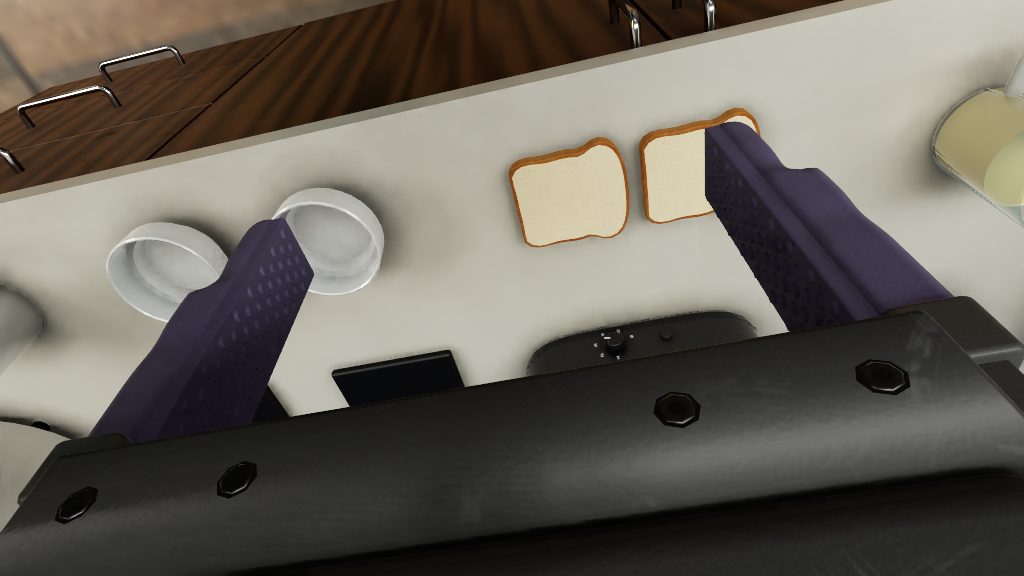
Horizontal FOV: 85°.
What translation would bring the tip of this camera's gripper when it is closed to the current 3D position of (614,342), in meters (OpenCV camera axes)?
(0.123, 0.085, 0.497)

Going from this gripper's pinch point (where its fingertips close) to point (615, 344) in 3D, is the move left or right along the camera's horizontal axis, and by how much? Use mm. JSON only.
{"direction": "right", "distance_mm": 124}

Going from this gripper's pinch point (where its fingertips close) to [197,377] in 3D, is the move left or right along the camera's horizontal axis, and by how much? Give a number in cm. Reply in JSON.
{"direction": "left", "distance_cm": 5.5}

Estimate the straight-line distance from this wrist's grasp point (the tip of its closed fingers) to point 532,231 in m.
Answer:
0.443

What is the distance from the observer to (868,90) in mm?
523

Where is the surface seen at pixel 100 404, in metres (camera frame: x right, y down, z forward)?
(-0.553, 0.157, 0.754)

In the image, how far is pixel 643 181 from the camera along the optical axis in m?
0.560

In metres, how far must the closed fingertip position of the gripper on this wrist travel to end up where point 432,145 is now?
0.416

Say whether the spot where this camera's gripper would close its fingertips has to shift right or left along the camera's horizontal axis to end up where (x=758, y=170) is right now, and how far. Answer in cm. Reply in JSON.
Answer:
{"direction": "right", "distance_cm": 5.6}

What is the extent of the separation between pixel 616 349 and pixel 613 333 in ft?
0.069

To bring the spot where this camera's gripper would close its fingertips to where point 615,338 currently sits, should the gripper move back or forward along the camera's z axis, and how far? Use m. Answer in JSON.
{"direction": "forward", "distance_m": 0.501}

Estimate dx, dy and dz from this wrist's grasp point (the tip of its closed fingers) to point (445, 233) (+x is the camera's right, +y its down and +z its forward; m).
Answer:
(-0.067, -0.037, 0.454)

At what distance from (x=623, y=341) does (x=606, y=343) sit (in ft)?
0.064

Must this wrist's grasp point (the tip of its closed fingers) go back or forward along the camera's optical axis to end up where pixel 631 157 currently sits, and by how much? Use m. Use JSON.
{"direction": "forward", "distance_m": 0.406}

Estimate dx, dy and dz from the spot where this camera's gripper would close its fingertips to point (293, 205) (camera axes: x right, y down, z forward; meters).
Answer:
(-0.199, -0.055, 0.371)

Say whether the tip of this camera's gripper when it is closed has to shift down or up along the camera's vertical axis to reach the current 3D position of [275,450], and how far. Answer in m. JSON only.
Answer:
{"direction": "down", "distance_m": 0.041}

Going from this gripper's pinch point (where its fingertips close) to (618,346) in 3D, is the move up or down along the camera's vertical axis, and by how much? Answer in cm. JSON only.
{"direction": "down", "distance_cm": 8.9}

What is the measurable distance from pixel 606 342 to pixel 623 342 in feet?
0.064

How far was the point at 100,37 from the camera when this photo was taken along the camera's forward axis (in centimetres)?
128.9

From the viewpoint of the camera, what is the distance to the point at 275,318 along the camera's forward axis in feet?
0.450
